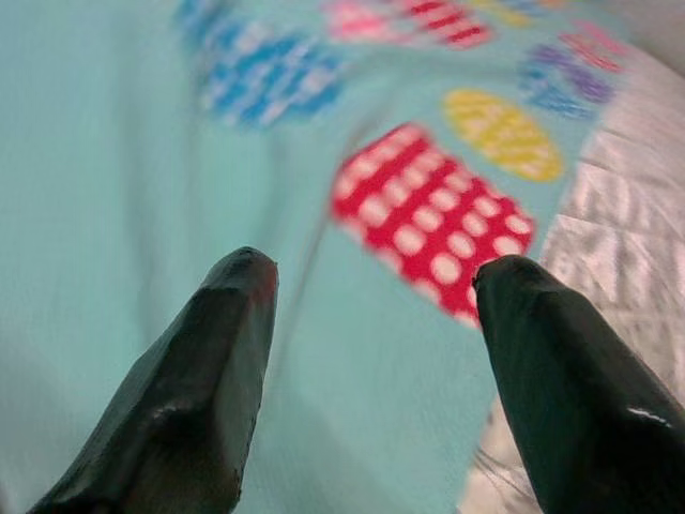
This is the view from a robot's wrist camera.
[request] Tell me which of point (x=99, y=172) and point (x=524, y=77) sits nearer to the lens.
A: point (x=99, y=172) B: point (x=524, y=77)
[reply] A
[request] What distance separates point (x=329, y=136) from the camera?
A: 40.6 cm B: 28.9 cm C: 57.1 cm
[reply] B
[request] Report the depth value at point (x=583, y=256).
A: 8.6 cm B: 4.2 cm C: 36.3 cm D: 17.7 cm
[reply] C
[request] Please tell me the depth of point (x=55, y=221) as seen from the camera.
A: 10.8 cm B: 17.7 cm
[reply] B
[request] Point (x=142, y=248) vs point (x=119, y=94), which is nearer the lens?
A: point (x=119, y=94) B: point (x=142, y=248)
[reply] B
[request] Based on this photo, what's the distance between point (x=142, y=248) and point (x=55, y=221)?
A: 3.6 cm B: 1.0 cm C: 2.4 cm D: 1.6 cm
[reply] A
